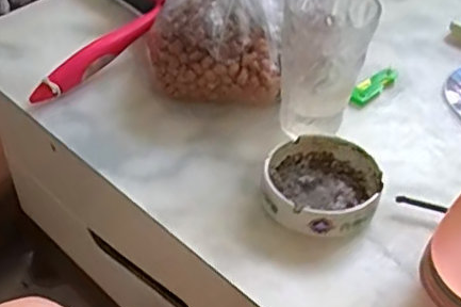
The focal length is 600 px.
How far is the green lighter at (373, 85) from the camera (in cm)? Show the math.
Edges: (350, 103), (394, 70)
Physical span ≈ 5.9 cm
Span in pixels = √((394 − 350)² + (103 − 70)²) = 55 px
Depth = focal length × physical span ÷ span in pixels = 600 × 5.9 ÷ 55 = 64.4 cm
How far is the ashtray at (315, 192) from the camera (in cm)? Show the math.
Edges: (261, 186), (383, 186)
Physical span ≈ 10.6 cm
Span in pixels = 383 − 261 = 122 px
Depth = focal length × physical span ÷ span in pixels = 600 × 10.6 ÷ 122 = 52.1 cm
